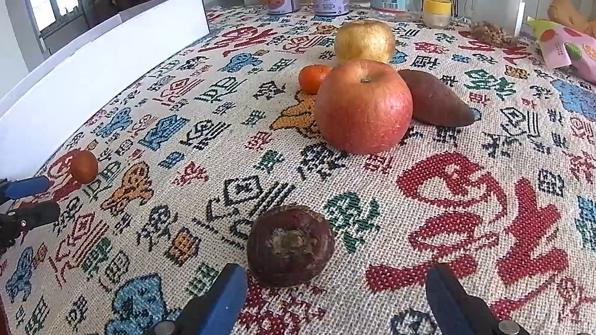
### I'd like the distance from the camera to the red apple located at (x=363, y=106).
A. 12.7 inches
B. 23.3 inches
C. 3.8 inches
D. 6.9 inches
D. 6.9 inches

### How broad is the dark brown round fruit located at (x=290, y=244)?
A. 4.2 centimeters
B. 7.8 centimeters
A. 4.2 centimeters

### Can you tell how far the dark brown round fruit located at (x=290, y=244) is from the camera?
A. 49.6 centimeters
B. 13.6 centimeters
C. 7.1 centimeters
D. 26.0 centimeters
B. 13.6 centimeters

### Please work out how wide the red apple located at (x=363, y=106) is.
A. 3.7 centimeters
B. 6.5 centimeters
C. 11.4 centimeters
B. 6.5 centimeters

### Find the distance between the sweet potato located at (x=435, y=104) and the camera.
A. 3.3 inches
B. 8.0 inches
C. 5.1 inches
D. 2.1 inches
B. 8.0 inches

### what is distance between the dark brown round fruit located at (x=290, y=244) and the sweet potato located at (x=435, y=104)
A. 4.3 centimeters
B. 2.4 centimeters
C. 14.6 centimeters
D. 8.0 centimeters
C. 14.6 centimeters

